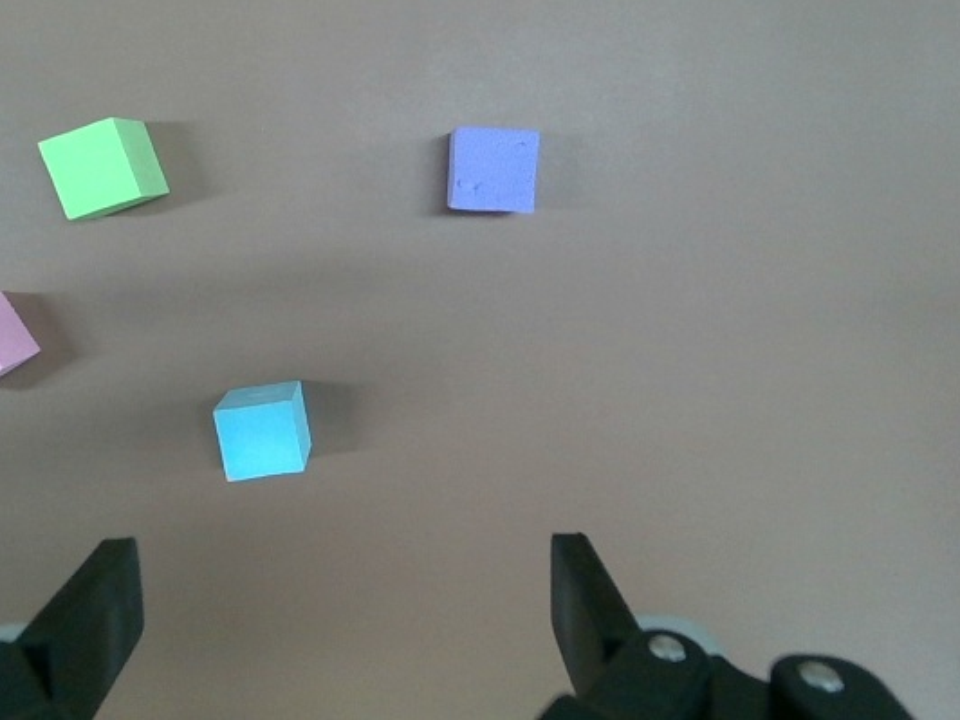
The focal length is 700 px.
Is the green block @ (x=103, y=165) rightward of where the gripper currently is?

No

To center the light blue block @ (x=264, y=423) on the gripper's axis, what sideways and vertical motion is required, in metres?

0.084 m to the left; 0.084 m down

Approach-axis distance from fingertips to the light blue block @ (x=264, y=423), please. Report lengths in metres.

0.360 m

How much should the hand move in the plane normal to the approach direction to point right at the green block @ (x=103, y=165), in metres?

0.196 m to the left; 0.110 m up

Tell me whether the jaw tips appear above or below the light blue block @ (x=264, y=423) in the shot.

Below

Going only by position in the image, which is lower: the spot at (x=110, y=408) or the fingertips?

The fingertips

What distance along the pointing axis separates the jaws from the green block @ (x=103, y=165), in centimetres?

35.7 cm

